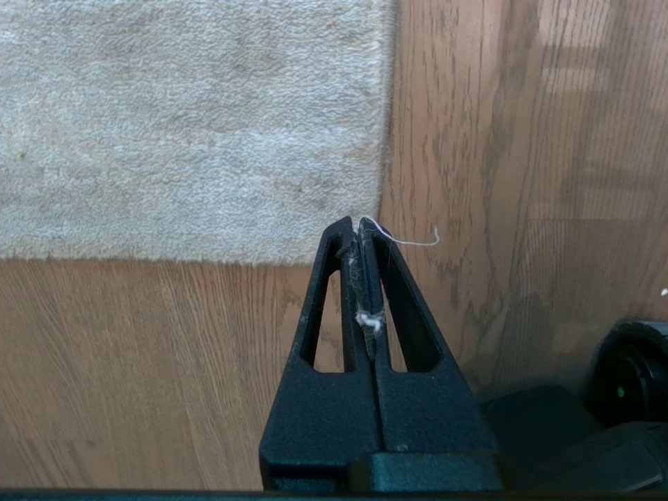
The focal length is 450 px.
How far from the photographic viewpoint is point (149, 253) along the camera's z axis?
0.459 m

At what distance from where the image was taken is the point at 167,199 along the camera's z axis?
435mm

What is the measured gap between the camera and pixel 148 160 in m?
0.421

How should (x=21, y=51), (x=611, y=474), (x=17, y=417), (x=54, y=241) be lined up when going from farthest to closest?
(x=17, y=417) > (x=54, y=241) > (x=21, y=51) > (x=611, y=474)

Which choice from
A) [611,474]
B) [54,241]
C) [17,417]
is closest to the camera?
[611,474]

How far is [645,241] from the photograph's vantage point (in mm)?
464

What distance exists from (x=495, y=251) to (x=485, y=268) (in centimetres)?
2.1

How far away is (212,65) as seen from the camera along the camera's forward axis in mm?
385

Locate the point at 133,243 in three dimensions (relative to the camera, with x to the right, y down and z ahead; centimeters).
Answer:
(-20.7, -0.6, 45.6)

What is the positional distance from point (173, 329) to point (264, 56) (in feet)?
1.049

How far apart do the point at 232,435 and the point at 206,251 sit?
0.287 metres

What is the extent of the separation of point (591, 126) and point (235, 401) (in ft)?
1.629

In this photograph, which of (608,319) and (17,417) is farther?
(17,417)

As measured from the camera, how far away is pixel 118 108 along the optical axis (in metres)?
0.401

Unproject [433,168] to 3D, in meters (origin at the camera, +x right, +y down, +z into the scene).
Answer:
(0.094, -0.078, 0.435)

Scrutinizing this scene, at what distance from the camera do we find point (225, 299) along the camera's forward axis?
1.644 ft

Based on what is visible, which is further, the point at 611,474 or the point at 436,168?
the point at 436,168

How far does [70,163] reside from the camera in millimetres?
425

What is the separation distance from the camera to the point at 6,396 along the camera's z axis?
0.576m

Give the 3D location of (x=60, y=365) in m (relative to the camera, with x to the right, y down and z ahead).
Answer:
(-0.346, 0.146, 0.551)

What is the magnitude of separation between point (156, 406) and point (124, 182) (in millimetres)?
307

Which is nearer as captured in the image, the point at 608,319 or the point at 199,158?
the point at 199,158

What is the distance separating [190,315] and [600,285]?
45.1cm
